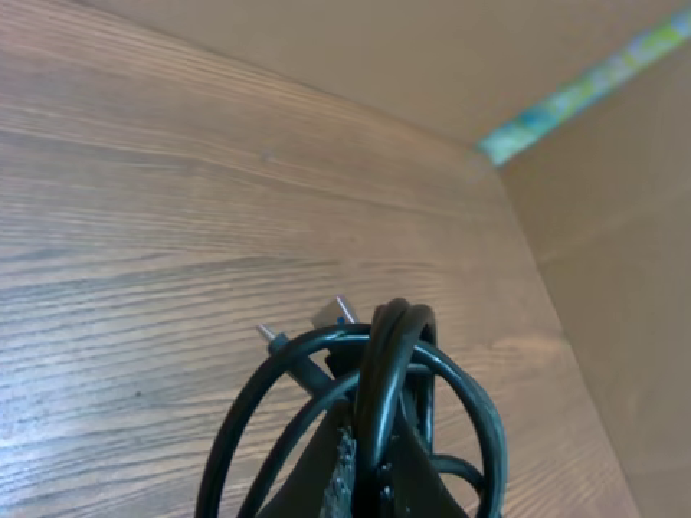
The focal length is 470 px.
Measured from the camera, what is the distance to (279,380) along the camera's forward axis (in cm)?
41.0

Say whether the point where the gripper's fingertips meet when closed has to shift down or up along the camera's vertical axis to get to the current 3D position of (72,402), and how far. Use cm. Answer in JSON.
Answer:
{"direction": "down", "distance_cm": 5.8}

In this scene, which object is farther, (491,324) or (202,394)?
(491,324)

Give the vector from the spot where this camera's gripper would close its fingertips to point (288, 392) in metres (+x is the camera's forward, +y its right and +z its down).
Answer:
(0.314, -0.053, 0.082)

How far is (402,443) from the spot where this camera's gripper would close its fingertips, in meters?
0.023

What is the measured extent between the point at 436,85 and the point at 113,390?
1.927 ft

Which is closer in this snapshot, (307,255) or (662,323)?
(307,255)

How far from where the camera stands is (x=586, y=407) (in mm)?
746

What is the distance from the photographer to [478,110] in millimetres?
783

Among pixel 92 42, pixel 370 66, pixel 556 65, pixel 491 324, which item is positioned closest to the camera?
pixel 92 42

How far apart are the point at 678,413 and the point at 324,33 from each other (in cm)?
73.7

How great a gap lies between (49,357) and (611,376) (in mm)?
778

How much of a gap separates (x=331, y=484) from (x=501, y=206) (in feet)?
2.829

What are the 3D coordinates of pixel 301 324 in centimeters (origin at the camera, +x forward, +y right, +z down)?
(45.0, -4.1, 6.2)

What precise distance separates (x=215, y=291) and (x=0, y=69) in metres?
0.232

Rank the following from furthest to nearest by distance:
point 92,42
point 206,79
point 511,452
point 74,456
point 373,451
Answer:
point 511,452
point 206,79
point 92,42
point 74,456
point 373,451

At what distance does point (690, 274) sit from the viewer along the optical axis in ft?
2.195

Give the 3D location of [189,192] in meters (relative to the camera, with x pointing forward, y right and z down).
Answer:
(0.432, -0.140, -0.061)

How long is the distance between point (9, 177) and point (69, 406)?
167mm

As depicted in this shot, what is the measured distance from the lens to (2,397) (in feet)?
0.940

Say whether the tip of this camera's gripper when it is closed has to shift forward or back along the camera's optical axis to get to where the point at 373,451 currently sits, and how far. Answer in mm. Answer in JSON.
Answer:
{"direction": "back", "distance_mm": 20}

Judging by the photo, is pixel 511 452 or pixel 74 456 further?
pixel 511 452

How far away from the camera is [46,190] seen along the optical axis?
1.157ft

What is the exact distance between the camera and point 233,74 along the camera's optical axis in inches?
21.17

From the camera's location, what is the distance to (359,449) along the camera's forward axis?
0.075 meters

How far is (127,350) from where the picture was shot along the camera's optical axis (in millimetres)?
342

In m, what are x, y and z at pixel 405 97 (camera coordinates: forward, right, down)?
(0.700, 0.091, -0.244)
